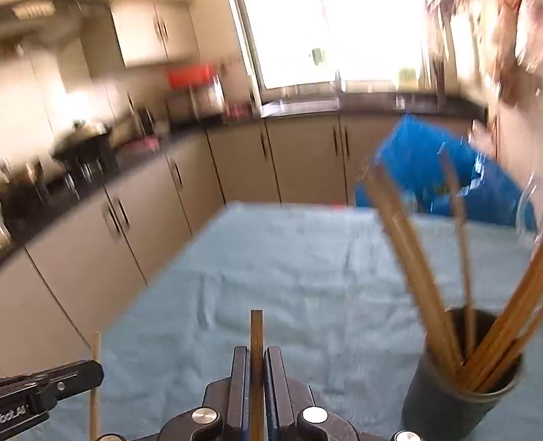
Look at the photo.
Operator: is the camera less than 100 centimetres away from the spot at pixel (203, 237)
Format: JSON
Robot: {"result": true}
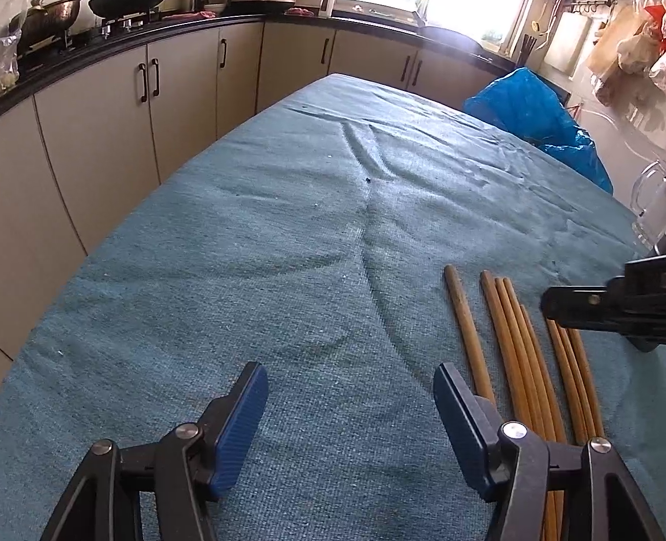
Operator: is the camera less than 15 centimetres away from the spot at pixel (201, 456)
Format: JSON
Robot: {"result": true}
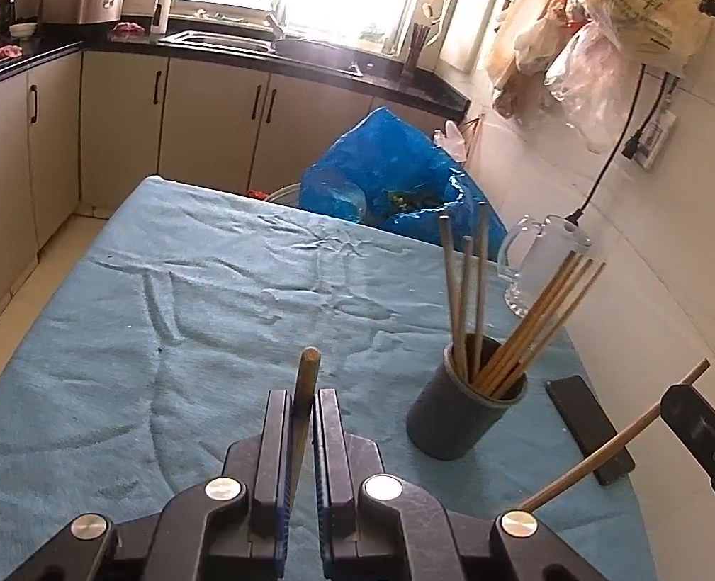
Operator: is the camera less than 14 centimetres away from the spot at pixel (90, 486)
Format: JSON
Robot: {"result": false}
